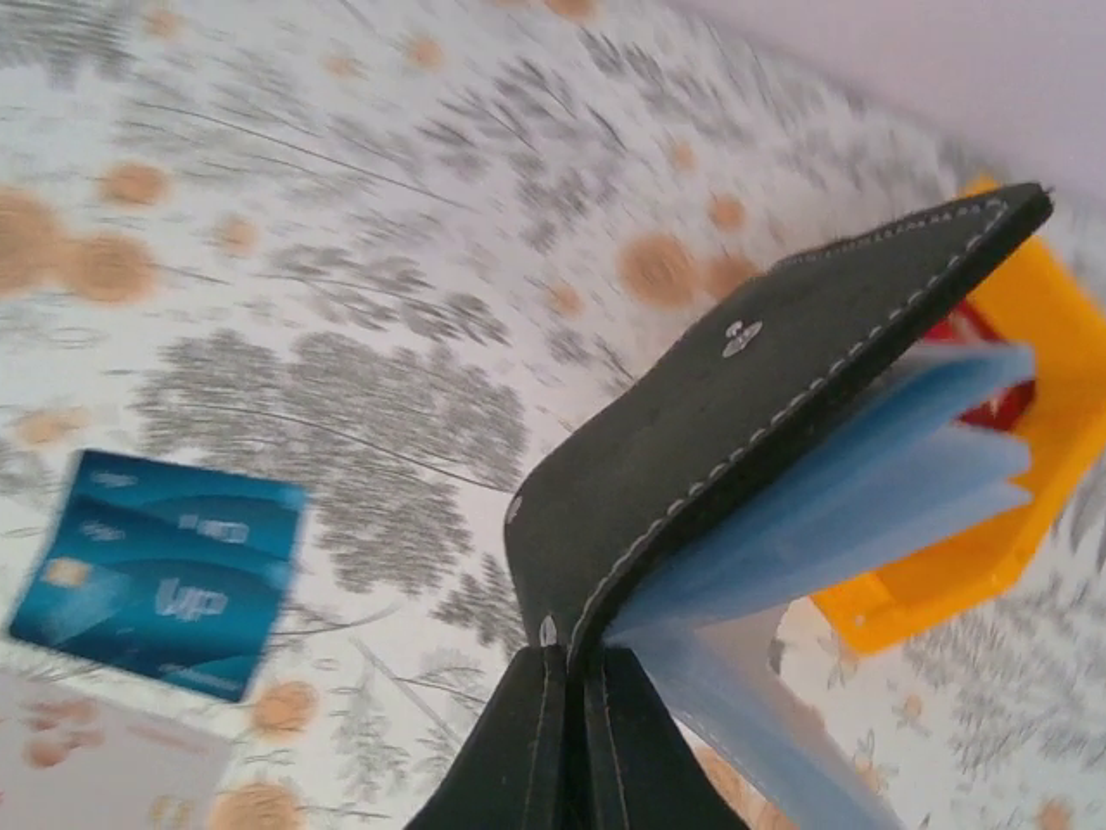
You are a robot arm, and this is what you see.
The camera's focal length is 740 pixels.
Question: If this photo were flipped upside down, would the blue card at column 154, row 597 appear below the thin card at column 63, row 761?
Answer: yes

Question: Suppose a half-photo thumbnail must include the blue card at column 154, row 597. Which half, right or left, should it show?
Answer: left

